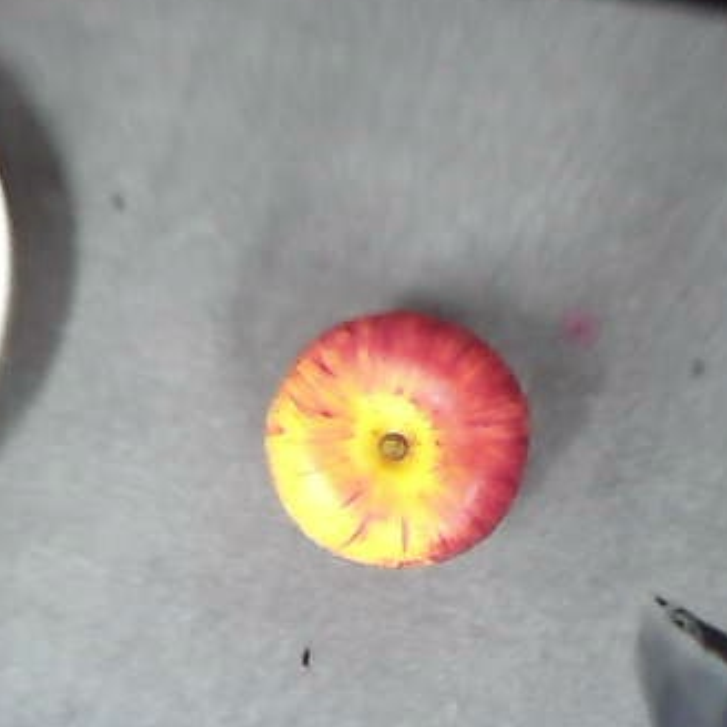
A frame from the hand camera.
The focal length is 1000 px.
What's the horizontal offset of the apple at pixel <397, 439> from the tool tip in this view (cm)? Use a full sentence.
The left/right gap between the gripper fingers and the apple at pixel <397, 439> measures 2.2 centimetres right.
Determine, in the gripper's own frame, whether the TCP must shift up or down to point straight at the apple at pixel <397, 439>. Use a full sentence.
In the gripper's frame, the vertical direction toward the apple at pixel <397, 439> is down.
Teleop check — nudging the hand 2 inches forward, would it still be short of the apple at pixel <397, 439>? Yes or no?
Yes.
